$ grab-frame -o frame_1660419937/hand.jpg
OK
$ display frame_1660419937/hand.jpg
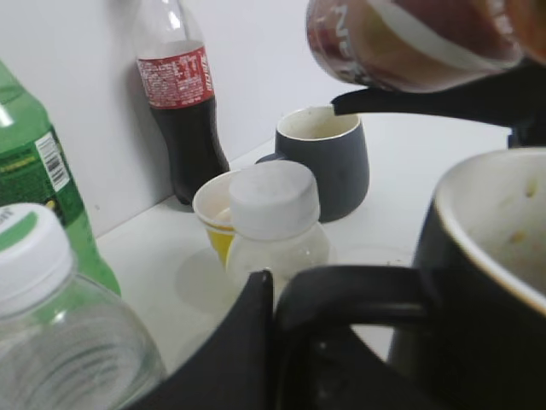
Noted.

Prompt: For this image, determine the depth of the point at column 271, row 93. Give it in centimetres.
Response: 54.1 centimeters

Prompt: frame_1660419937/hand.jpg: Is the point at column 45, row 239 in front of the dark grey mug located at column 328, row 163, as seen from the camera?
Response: yes

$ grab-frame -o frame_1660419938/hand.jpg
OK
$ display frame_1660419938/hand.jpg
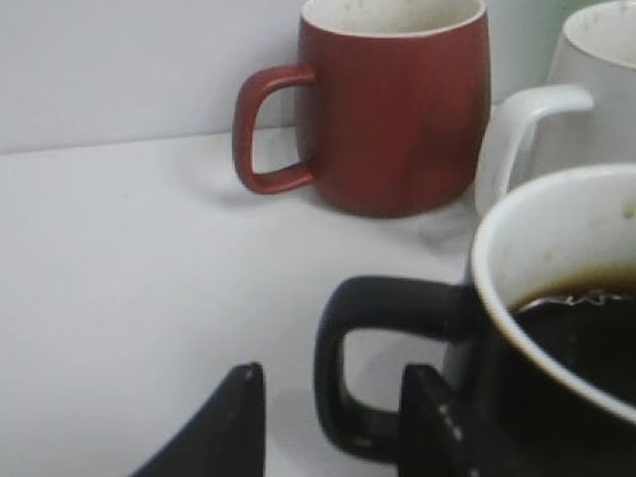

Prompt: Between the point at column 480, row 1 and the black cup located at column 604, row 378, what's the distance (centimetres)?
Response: 17.4 centimeters

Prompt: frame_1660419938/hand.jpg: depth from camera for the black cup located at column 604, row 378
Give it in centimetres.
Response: 14.7 centimeters

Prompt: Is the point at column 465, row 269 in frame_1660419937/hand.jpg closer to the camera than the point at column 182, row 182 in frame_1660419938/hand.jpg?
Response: yes

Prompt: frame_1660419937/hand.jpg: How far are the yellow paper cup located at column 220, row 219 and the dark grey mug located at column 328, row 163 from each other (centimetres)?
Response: 12.4 centimeters

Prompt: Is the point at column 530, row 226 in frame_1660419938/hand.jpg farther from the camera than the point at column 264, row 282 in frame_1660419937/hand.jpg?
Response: yes

